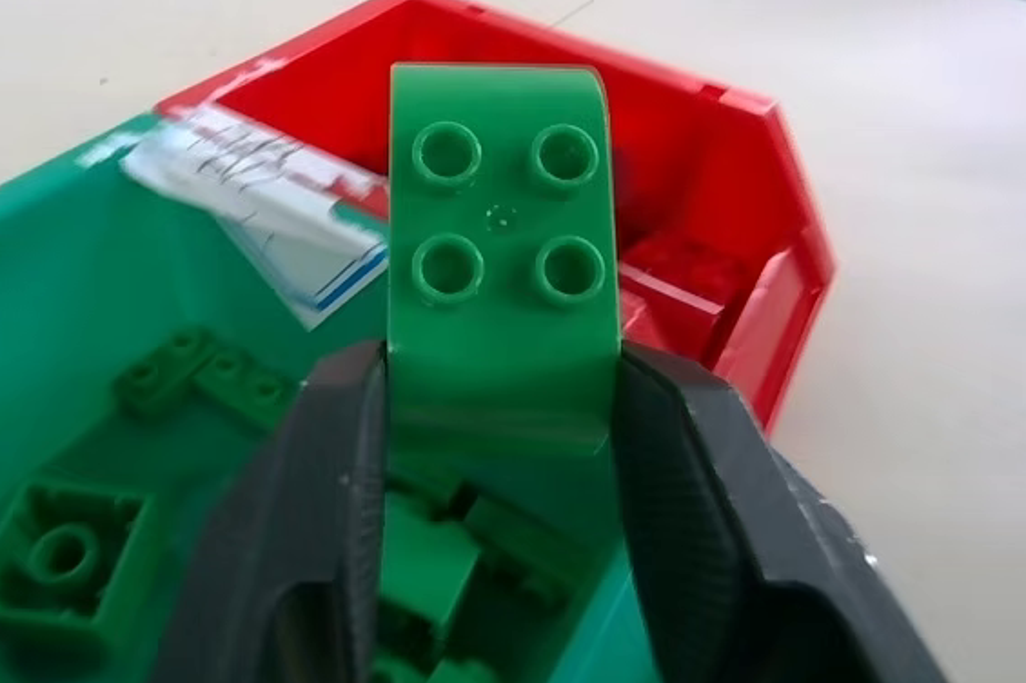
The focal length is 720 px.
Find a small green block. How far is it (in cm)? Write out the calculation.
Position in the image: (155, 382)
Edge pixels: (124, 407), (215, 341)
Size in the image = √((215 - 124)² + (407 - 341)²) = 112 px
Physical size ≈ 3.1 cm
Distance = focal length · physical size / size in the image = 720 · 3.1 / 112 = 19.9 cm
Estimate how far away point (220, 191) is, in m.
0.184
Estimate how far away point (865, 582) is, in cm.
6.4
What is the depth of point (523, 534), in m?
0.171
